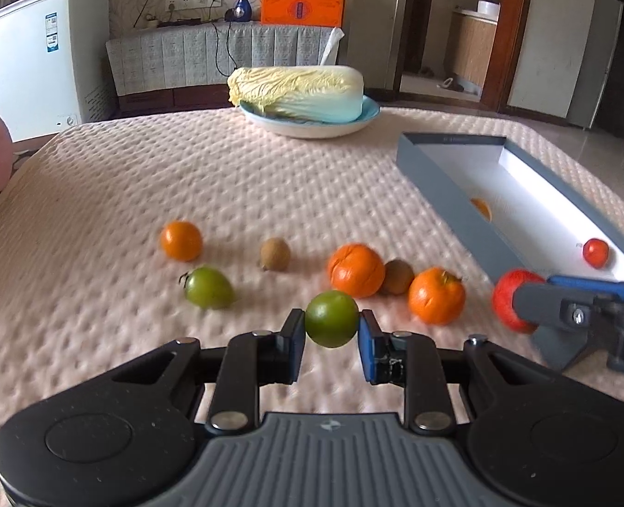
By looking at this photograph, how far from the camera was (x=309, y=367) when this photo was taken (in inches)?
7.73

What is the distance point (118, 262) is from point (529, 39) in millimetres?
2937

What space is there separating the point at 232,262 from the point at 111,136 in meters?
0.342

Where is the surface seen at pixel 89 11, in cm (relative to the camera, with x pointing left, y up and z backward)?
(116.2, 119.5, -113.9)

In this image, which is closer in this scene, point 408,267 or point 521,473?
point 521,473

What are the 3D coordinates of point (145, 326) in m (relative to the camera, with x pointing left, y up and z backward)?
(0.111, -0.049, -0.207)

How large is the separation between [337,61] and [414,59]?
1622 mm

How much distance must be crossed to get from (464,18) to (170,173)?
3.503 meters

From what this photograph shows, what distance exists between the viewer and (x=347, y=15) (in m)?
1.713

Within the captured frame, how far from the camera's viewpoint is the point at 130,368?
80 millimetres

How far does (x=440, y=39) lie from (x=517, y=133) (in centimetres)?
319.8

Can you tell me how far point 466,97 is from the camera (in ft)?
8.340

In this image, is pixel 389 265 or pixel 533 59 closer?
pixel 389 265

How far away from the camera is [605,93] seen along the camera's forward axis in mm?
2397

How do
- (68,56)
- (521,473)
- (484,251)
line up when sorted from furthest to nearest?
(68,56)
(484,251)
(521,473)

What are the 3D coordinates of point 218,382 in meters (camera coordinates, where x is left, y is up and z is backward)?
(0.023, -0.031, -0.077)

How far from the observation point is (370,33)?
1.810 m

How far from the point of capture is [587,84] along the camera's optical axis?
84.85 inches

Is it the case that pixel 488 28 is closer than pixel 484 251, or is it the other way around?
pixel 484 251

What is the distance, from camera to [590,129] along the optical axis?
259.7cm

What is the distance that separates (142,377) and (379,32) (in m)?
2.285

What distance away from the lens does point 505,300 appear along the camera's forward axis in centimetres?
15.5

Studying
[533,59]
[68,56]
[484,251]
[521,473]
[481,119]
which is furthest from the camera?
[533,59]
